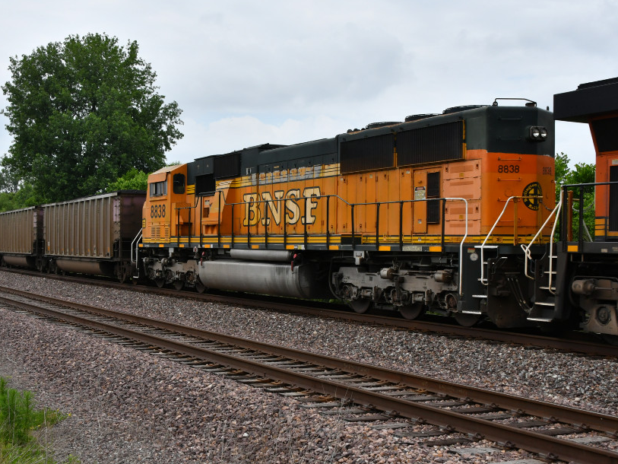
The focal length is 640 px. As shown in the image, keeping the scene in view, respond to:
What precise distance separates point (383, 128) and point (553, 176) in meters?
3.18

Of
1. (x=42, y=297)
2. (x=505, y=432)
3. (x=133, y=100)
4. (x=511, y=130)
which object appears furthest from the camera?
(x=133, y=100)

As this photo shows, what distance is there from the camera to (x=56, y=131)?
4142 centimetres

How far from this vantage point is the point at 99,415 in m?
6.64

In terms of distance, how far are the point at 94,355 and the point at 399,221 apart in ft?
19.2

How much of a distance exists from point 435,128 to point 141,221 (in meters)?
13.7

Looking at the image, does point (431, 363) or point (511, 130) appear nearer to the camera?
point (431, 363)

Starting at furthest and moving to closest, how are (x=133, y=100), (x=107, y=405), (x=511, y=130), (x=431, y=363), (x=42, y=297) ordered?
(x=133, y=100) > (x=42, y=297) > (x=511, y=130) > (x=431, y=363) > (x=107, y=405)

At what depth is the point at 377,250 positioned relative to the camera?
12.0m

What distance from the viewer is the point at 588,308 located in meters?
8.73

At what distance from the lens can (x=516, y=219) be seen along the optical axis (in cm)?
1041

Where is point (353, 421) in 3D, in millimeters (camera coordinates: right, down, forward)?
(420, 1775, 6013)

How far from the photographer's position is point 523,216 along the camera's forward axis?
35.5 ft

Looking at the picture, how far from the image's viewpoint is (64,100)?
4430cm

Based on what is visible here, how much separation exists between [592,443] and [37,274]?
26037 mm

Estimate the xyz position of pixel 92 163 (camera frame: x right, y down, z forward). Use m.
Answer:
(-14.55, -4.57, 42.45)

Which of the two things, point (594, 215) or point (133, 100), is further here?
point (133, 100)

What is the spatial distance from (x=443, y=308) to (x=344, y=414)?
200 inches

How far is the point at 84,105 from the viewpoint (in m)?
46.3

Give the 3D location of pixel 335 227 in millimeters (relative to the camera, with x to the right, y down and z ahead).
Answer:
(560, -87, 13621)

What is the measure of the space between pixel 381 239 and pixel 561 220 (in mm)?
3846

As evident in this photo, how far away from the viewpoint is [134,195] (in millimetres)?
22496

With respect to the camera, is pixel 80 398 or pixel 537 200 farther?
pixel 537 200
